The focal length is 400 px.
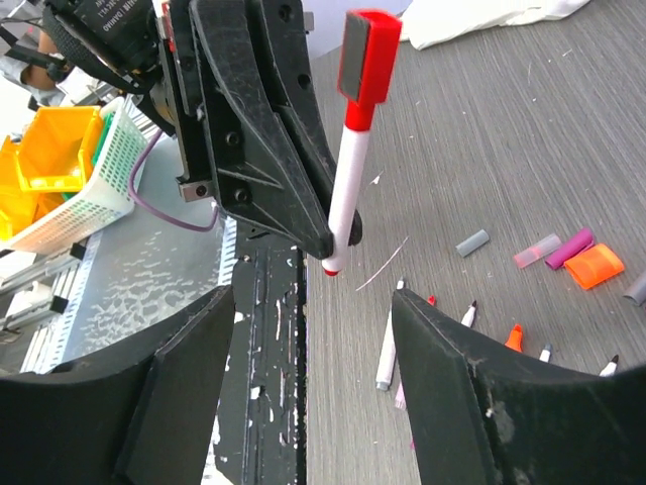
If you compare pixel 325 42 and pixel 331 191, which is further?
pixel 325 42

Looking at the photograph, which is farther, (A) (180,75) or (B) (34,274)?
(B) (34,274)

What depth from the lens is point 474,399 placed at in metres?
0.07

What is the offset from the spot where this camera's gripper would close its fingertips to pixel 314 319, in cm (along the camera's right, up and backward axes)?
(-0.1, -6.2, -28.5)

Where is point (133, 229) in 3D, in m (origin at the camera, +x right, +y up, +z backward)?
(-0.340, 0.032, -0.729)

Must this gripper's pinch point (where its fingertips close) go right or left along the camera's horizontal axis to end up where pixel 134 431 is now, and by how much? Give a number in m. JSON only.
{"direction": "left", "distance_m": 0.031}

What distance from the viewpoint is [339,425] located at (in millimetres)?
365

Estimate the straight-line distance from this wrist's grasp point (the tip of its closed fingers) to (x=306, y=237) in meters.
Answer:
0.03

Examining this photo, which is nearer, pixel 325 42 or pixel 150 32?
pixel 150 32

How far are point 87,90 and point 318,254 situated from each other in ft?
4.57

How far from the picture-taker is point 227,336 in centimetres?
14.0

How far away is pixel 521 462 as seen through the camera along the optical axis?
2.40 inches

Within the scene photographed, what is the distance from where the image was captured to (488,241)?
1.228 ft

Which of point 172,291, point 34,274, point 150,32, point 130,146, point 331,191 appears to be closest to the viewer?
point 331,191

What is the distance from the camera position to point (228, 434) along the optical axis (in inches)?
16.46

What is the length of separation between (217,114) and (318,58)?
563mm

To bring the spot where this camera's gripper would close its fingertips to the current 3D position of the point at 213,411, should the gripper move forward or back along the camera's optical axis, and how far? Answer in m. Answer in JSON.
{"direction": "back", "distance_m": 0.028}

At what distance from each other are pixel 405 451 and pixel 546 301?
169 millimetres

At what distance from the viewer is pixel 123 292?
0.65m

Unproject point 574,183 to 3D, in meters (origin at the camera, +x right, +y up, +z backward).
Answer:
(0.234, 0.058, -0.357)

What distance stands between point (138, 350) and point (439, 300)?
0.33 meters

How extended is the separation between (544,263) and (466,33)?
346mm

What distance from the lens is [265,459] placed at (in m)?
0.39

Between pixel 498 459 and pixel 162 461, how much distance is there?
0.07 metres

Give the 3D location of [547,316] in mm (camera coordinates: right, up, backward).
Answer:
(186, -56, -318)

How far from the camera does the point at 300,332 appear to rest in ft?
1.44

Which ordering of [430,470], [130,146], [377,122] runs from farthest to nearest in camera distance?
1. [130,146]
2. [377,122]
3. [430,470]
